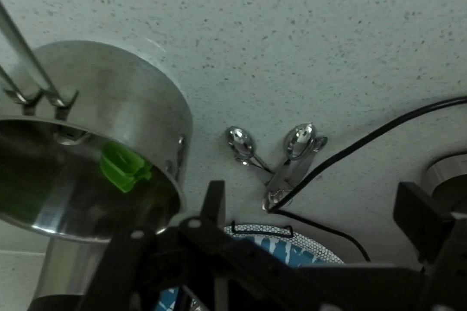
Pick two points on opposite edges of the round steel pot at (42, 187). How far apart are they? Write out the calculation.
True span ≈ 18.2 cm
Edge pixels: (69, 239), (89, 41)
Span in pixels = √((89 − 69)² + (239 − 41)²) = 199 px
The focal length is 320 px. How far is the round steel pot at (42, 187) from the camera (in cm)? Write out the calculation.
Depth = focal length × true span ÷ span in pixels = 320 × 18.2 ÷ 199 = 29.3 cm
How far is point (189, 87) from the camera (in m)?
0.295
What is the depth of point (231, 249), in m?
0.092
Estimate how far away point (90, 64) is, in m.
0.237
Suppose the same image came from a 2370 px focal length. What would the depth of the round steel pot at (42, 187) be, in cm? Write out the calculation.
Depth = focal length × true span ÷ span in pixels = 2370 × 18.2 ÷ 199 = 216.8 cm
